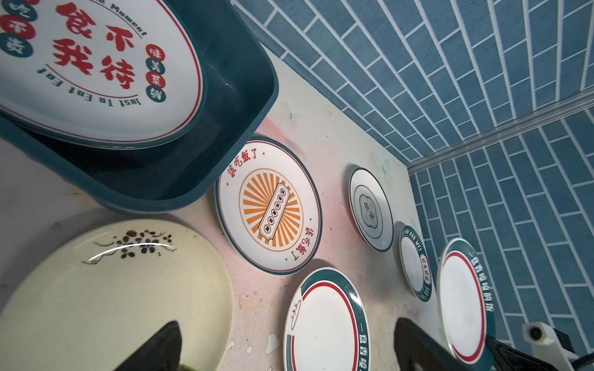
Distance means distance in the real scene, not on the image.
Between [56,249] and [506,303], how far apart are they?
91.7cm

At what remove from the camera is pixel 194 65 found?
0.262m

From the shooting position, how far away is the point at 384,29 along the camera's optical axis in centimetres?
44.6

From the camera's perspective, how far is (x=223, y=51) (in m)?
0.292

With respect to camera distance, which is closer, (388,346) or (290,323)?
(290,323)

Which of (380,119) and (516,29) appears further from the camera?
(380,119)

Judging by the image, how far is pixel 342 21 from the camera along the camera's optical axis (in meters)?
0.429

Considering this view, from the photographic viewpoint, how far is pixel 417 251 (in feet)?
2.106

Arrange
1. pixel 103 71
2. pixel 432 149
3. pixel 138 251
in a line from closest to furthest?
pixel 138 251
pixel 103 71
pixel 432 149

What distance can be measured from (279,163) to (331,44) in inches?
11.08

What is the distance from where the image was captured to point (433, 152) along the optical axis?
0.831 m

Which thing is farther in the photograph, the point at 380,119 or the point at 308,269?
the point at 380,119

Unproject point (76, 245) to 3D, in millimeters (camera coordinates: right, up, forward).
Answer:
(-159, -40, 146)

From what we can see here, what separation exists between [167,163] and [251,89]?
14.6cm

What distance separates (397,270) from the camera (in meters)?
0.527

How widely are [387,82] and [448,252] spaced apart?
1.287ft

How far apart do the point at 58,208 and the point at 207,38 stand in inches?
9.41

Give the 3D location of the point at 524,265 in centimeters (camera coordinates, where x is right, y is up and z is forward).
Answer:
(61.3, -20.2, 60.4)

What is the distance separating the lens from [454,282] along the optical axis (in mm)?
333

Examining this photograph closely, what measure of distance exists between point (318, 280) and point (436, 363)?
0.264 m

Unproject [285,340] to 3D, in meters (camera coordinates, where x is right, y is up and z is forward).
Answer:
(-0.013, -0.168, 0.240)

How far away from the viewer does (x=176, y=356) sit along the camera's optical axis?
79 mm

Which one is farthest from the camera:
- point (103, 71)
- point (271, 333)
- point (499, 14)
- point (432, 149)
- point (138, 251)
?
point (432, 149)
